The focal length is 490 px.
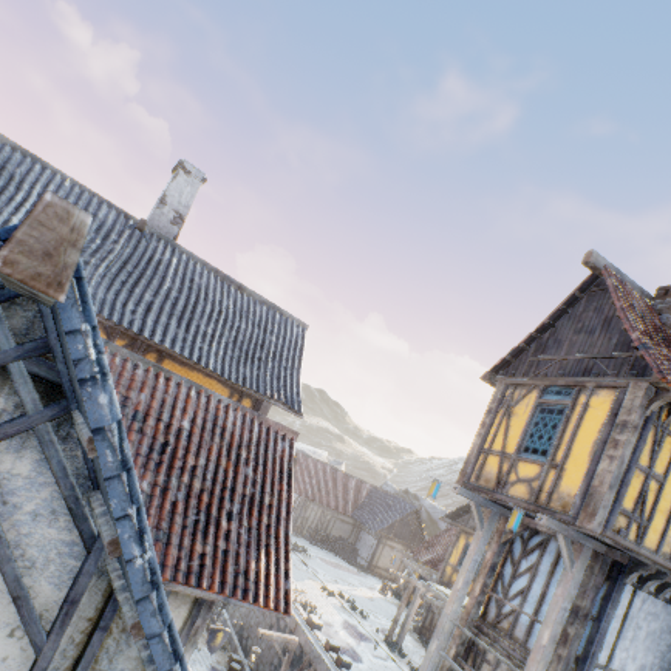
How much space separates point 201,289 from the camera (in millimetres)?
14496

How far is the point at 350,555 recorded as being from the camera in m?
36.6

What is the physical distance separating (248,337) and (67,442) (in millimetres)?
12451

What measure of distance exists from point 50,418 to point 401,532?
37256 mm

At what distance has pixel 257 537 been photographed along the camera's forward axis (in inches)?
340

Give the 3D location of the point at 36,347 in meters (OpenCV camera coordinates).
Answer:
(-1.50, 0.07, 2.38)

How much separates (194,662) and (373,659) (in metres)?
7.07

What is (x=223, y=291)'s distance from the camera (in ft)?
49.8

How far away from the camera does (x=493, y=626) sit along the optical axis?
11661 millimetres

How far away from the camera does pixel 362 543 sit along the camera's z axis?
1457 inches

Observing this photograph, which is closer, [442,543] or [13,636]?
[13,636]

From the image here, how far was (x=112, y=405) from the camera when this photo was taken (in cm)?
186

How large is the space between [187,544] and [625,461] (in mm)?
8132

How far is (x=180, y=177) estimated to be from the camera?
49.6 feet

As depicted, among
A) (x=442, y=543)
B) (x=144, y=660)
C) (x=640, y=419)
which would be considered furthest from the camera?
(x=442, y=543)

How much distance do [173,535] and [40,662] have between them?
5.46 meters

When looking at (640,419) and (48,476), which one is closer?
(48,476)

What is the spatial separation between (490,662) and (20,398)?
1277 centimetres

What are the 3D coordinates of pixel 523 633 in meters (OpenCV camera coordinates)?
(4.34, 6.95, 10.97)

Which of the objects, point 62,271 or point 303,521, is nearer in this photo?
point 62,271

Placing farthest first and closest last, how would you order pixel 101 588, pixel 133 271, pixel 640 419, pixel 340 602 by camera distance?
pixel 340 602 > pixel 133 271 > pixel 640 419 > pixel 101 588

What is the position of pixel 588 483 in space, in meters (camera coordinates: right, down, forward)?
(4.83, 2.90, 9.56)

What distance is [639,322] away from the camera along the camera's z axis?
1111 centimetres
